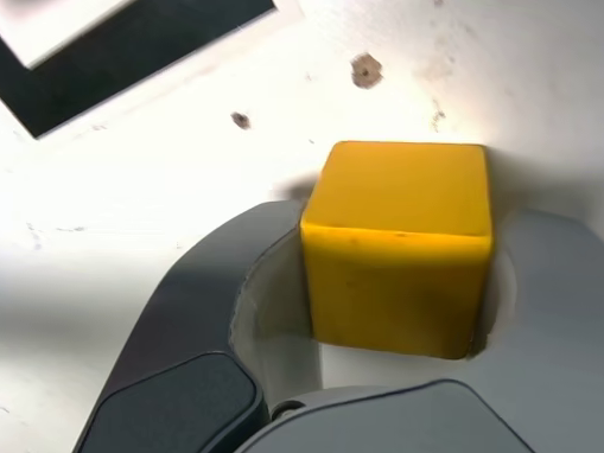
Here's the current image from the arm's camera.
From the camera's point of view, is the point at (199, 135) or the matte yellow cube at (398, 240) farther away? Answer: point at (199, 135)
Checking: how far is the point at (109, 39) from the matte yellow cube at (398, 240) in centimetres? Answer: 9.7
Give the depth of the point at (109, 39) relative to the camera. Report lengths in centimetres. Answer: 13.0
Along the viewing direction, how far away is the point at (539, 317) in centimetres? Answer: 7.0
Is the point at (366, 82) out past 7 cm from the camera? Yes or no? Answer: Yes
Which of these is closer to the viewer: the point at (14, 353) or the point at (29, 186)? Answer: point at (29, 186)
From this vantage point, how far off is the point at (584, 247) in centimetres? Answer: 8.6
